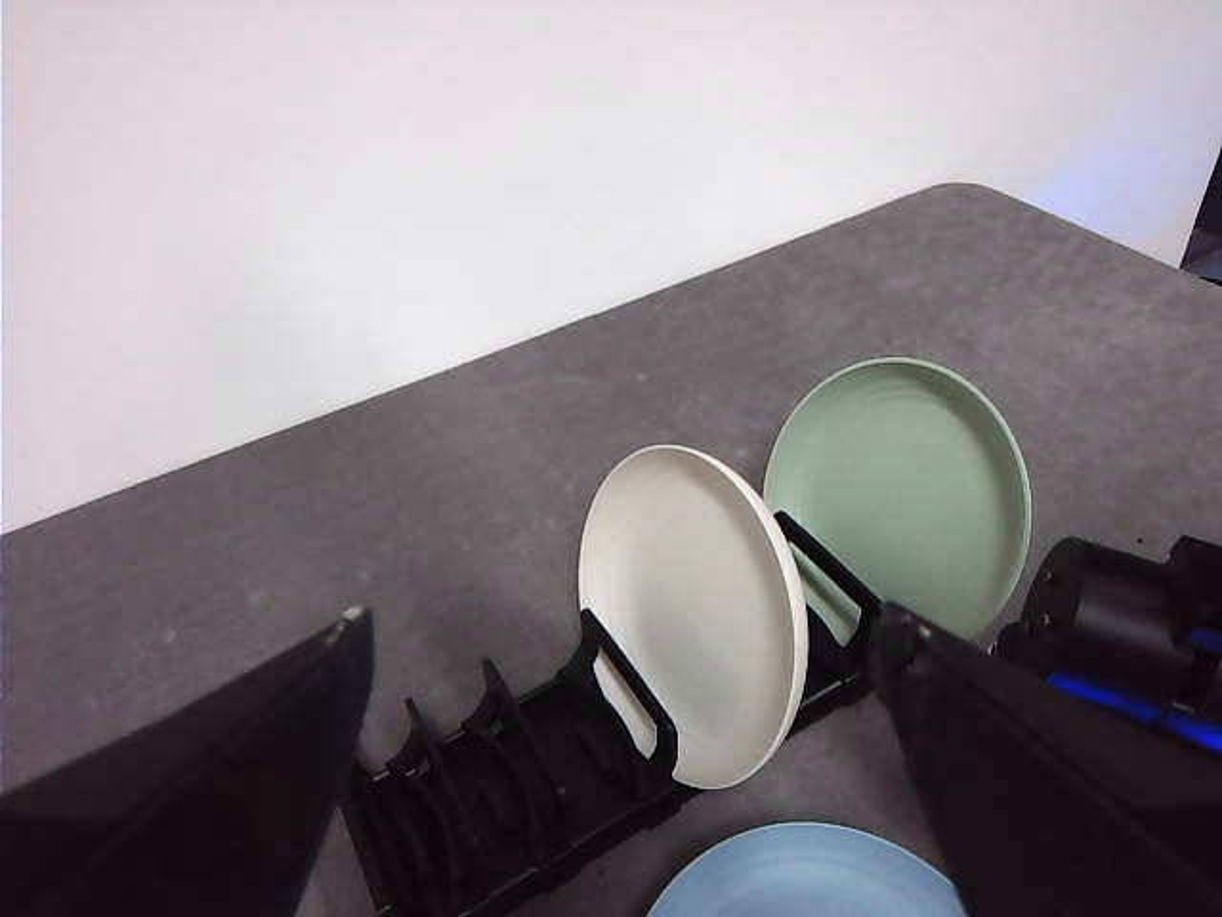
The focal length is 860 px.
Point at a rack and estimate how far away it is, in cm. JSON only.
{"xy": [489, 812], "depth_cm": 52.7}
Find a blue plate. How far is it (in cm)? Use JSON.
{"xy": [799, 868], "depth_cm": 48.9}
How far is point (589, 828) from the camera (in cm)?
50.8
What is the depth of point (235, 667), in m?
0.634
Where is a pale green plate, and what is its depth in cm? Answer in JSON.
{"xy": [898, 463], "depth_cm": 58.9}
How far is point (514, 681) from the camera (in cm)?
61.3
